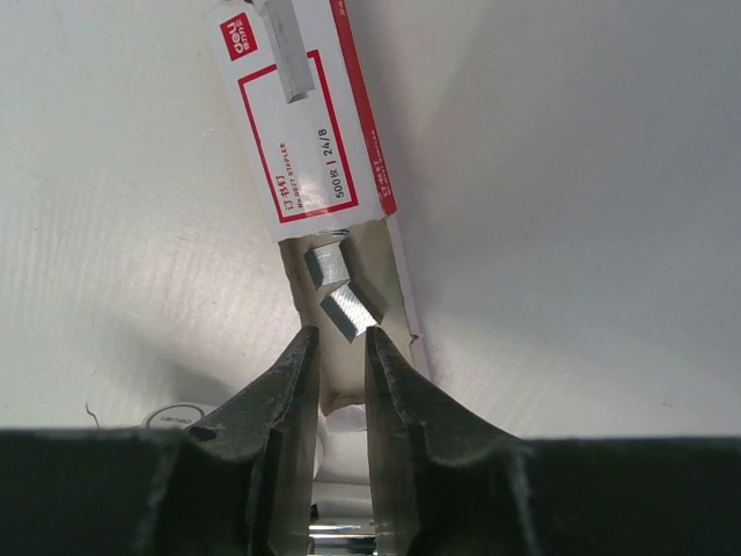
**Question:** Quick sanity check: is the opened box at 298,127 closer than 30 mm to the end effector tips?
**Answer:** No.

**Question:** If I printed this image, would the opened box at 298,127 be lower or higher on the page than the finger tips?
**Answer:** Higher.

